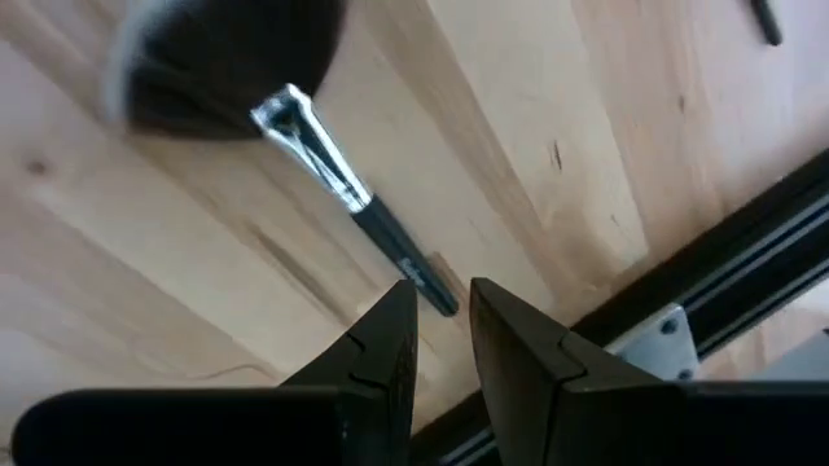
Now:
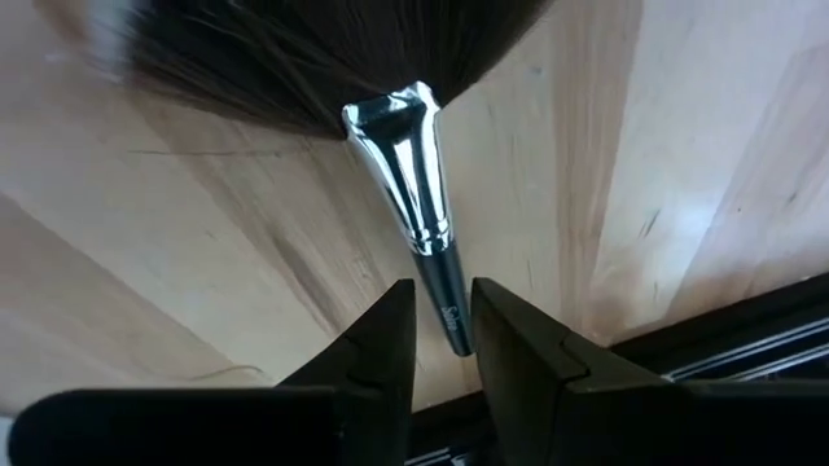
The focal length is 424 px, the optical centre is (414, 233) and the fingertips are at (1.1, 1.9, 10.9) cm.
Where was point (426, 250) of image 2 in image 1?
[355, 207]
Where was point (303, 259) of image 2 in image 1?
[283, 248]
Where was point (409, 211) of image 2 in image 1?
[327, 177]
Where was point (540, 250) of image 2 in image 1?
[471, 203]
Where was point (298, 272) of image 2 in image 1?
[284, 261]
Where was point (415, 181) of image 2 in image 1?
[319, 153]
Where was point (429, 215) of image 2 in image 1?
[341, 177]
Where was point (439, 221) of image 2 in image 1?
[351, 180]
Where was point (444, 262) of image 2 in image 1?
[378, 217]
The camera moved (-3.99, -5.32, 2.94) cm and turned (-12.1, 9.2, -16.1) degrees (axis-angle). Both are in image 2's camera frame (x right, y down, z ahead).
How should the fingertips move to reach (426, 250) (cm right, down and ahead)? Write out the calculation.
In image 1: (355, 207)
Lens distortion: small
Without the rotation = (355, 207) rotated by (12.1, -9.2, 16.1) degrees = (304, 86)
Shift in y = 86 - 250 = -164 px
Pixels from centre = 86 - 233 = -147 px
Depth = (focal length × move down - pixels from centre × move ahead) / shift = (424 × (-5.32) - (-147) × 2.94) / (-164) = (-2255.68 - (-432.18)) / (-164) = -1823.5 / (-164) = 11.1 cm
Right of the camera = (x - centre x) × depth / focal length = (426 - 414) × 11.1 / 424 = 0.3 cm
Down from the camera = (y - centre y) × depth / focal length = (250 - 233) × 11.1 / 424 = 0.4 cm
Offset = (right, down, depth) - fingertips = (0.3, 0.4, 11.1) - (1.1, 1.9, 10.9) = (-0.8, -1.5, 0.2) cm
Would the fingertips close on that exact spot? maybe
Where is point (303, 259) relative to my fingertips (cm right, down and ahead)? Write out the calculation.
In image 1: (283, 248)
Lens distortion: small
Without the rotation = (283, 248) rotated by (12.1, -9.2, 16.1) degrees = (214, 106)
Shift in y = 106 - 259 = -153 px
Pixels from centre = 106 - 233 = -127 px
Depth = (focal length × move down - pixels from centre × move ahead) / shift = (424 × (-5.32) - (-127) × 2.94) / (-153) = (-2255.68 - (-373.38)) / (-153) = -1882.3 / (-153) = 12.3 cm
Right of the camera = (x - centre x) × depth / focal length = (303 - 414) × 12.3 / 424 = -3.2 cm
Down from the camera = (y - centre y) × depth / focal length = (259 - 233) × 12.3 / 424 = 0.8 cm
Offset = (right, down, depth) - fingertips = (-3.2, 0.8, 12.3) - (1.1, 1.9, 10.9) = (-4.3, -1.1, 1.4) cm
Would the fingertips close on that exact spot? no
